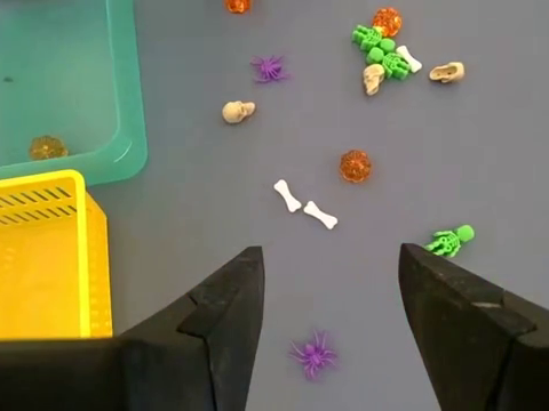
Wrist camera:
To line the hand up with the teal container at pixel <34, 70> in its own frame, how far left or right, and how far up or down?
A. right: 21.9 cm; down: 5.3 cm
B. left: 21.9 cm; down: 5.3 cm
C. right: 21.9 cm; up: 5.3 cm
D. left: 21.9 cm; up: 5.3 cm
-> D.
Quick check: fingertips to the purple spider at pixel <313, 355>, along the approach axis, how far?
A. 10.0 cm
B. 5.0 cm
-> A.
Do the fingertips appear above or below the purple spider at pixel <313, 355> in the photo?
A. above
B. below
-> A.
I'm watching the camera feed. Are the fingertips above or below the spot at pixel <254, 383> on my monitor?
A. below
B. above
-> B.
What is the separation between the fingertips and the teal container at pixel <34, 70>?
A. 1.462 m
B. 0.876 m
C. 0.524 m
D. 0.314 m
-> D.
